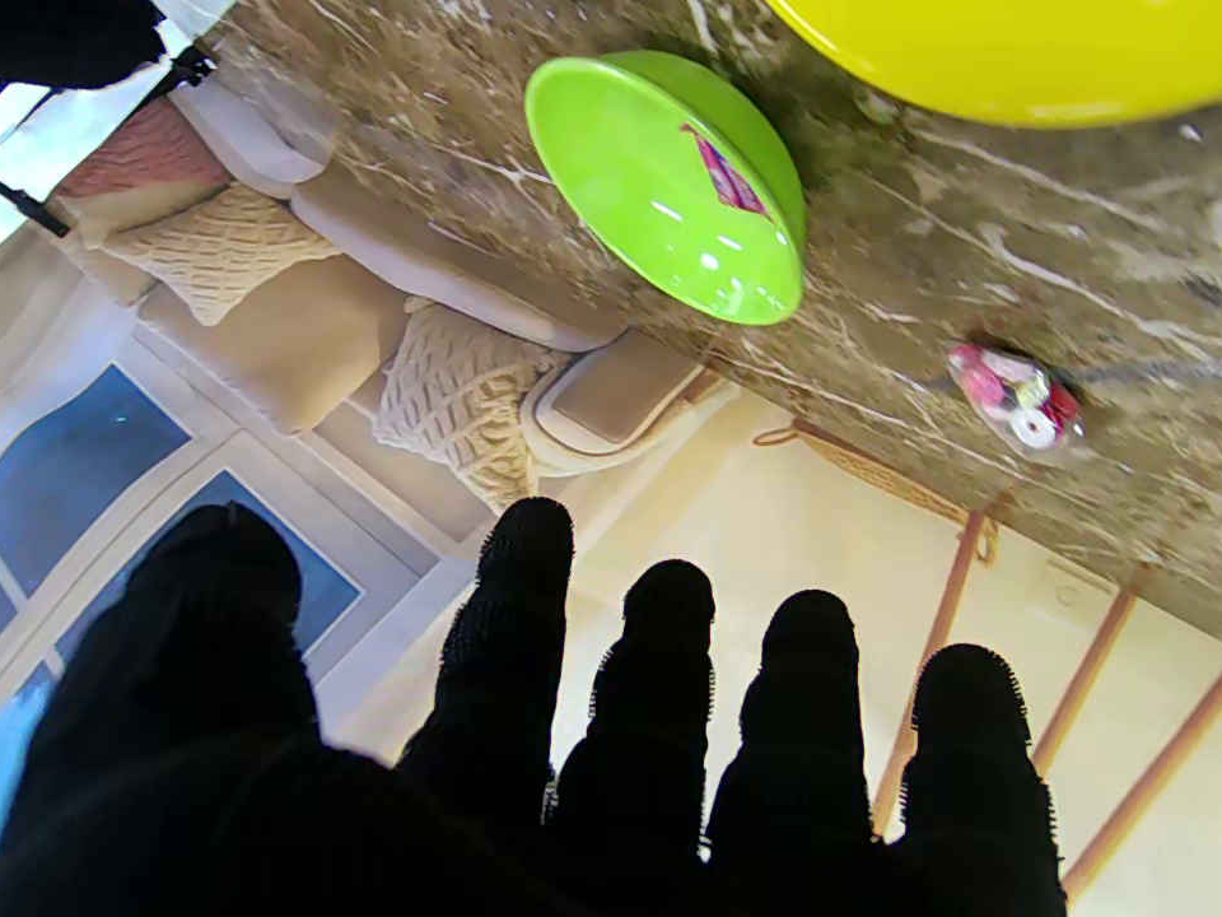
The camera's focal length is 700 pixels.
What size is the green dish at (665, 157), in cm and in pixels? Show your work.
True span ≈ 13.0 cm
Opposite edges: (563, 58), (800, 296)
Span in the image = √((800 − 563)² + (296 − 58)²) = 336 px
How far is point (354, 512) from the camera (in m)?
0.60
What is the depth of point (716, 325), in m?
0.50
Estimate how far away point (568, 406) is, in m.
0.61
